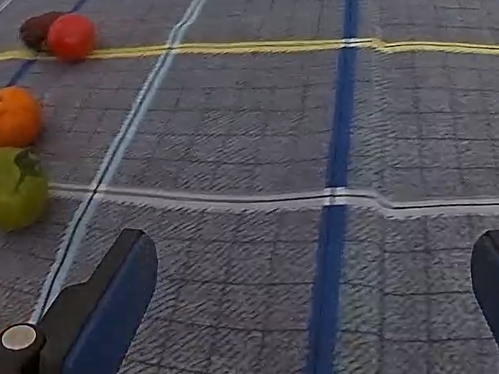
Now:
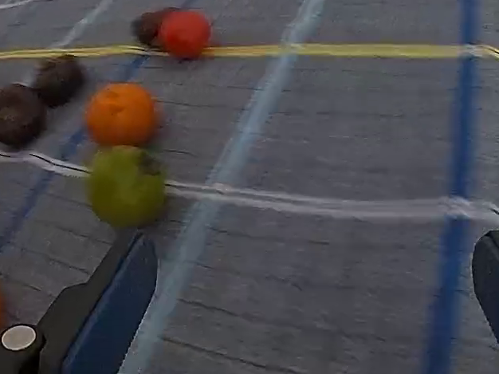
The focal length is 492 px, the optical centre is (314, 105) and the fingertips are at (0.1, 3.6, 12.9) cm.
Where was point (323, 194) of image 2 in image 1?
[200, 190]
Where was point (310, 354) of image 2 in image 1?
[194, 350]
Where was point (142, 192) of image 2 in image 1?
[23, 194]
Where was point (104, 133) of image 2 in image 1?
out of view
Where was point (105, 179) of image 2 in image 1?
out of view
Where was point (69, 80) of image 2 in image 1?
out of view
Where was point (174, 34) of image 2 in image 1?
[60, 37]
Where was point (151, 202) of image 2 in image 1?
[32, 204]
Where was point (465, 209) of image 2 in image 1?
[345, 199]
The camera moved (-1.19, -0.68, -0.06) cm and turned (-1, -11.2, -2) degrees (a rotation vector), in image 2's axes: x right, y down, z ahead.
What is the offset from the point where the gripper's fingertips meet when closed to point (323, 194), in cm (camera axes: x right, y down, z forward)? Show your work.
Same point in image 1: (200, 190)
Lens distortion: too large to triangulate
Depth by eye ≈ 20.0 cm
Right of the camera = (x - centre x) * depth / focal length = (323 - 314) * 20.0 / 492 = 0.4 cm
Down from the camera = (y - centre y) * depth / focal length = (194 - 105) * 20.0 / 492 = 3.6 cm
From the fingertips = (right, down, depth) - fingertips = (0.4, 3.6, 20.0) - (0.1, 3.6, 12.9) = (0.3, 0.0, 7.1) cm
Is that point where the fingertips would close? no
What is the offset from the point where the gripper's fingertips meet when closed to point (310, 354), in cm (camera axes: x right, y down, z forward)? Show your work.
Same point in image 1: (194, 350)
Lens distortion: too large to triangulate
Depth by eye ≈ 14.7 cm
Right of the camera ≈ -0.1 cm
Down from the camera ≈ 8.2 cm
From the fingertips = (right, down, depth) - fingertips = (-0.1, 8.2, 14.7) - (0.1, 3.6, 12.9) = (-0.2, 4.6, 1.8) cm
Is that point where the fingertips would close? no
